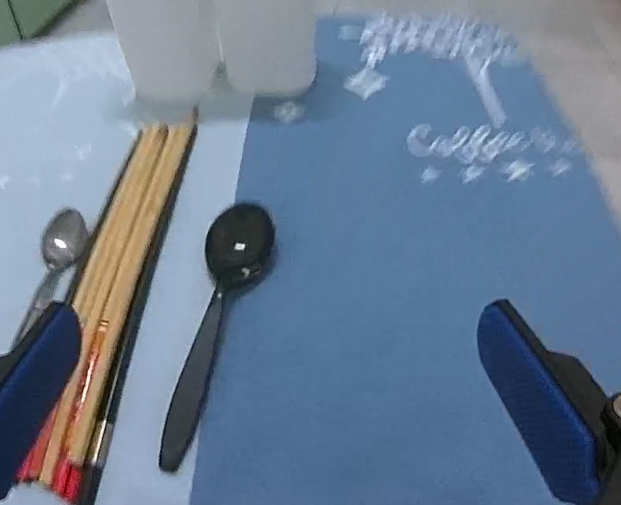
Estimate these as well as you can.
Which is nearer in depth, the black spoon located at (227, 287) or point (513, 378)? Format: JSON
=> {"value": "point (513, 378)"}
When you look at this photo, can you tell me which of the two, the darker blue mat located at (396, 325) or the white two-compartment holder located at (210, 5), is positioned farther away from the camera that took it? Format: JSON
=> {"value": "white two-compartment holder"}
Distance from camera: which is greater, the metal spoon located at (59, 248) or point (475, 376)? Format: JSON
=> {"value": "metal spoon located at (59, 248)"}
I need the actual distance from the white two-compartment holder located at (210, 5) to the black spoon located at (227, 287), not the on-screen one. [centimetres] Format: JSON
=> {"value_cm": 18.6}
